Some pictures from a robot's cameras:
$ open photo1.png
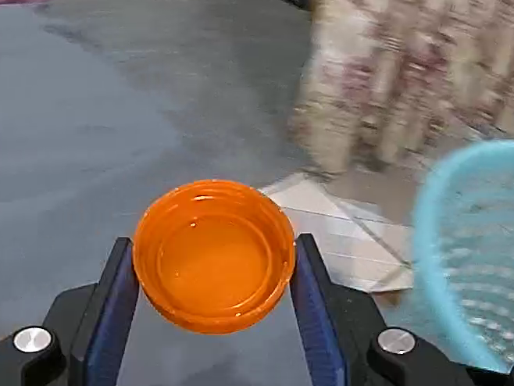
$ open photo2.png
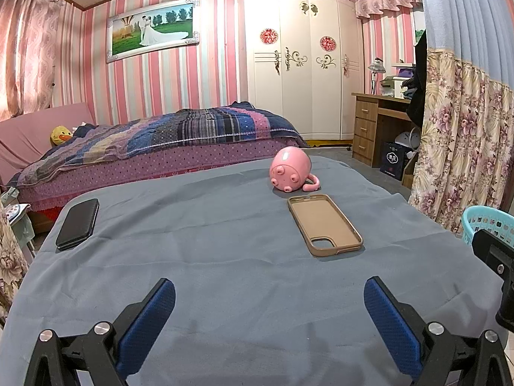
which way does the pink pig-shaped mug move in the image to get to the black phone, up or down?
Down

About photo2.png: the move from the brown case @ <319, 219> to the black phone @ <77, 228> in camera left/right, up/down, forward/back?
17 in to the left / 1 in down / 1 in back

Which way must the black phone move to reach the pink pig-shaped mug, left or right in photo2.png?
Right

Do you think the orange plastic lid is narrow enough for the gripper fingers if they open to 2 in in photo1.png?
Yes

